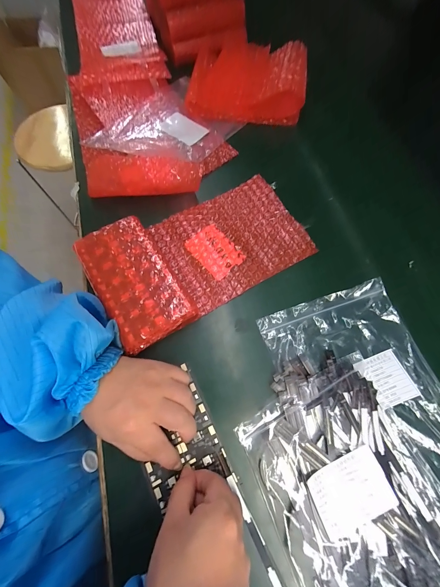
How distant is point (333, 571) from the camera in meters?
0.202

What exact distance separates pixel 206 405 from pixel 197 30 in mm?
617

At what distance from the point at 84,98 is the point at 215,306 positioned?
396 mm

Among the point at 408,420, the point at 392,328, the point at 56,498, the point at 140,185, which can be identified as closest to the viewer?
the point at 56,498

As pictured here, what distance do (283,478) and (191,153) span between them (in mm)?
413

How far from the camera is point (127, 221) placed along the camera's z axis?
0.299m

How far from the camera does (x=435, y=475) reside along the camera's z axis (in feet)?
0.751

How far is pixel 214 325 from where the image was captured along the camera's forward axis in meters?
0.283

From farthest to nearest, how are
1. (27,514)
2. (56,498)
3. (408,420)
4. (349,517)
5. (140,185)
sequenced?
(140,185) > (408,420) > (349,517) > (56,498) > (27,514)

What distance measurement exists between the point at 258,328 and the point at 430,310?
45.6 cm

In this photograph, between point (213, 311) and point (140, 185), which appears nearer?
point (213, 311)

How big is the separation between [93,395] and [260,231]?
265 mm

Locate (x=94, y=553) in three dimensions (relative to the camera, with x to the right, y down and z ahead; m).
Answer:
(-0.102, 0.213, 0.200)

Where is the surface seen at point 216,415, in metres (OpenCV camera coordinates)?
(-0.003, 0.125, 0.251)

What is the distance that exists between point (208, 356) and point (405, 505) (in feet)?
0.722

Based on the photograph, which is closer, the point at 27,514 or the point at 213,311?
the point at 27,514

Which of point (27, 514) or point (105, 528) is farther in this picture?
point (105, 528)

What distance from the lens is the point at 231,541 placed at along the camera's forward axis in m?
0.168

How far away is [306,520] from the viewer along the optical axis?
0.214 metres

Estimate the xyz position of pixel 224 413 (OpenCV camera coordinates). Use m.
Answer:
(0.004, 0.123, 0.251)

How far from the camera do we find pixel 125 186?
1.058 feet

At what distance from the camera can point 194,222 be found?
330 millimetres

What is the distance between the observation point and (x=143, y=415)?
0.207 metres
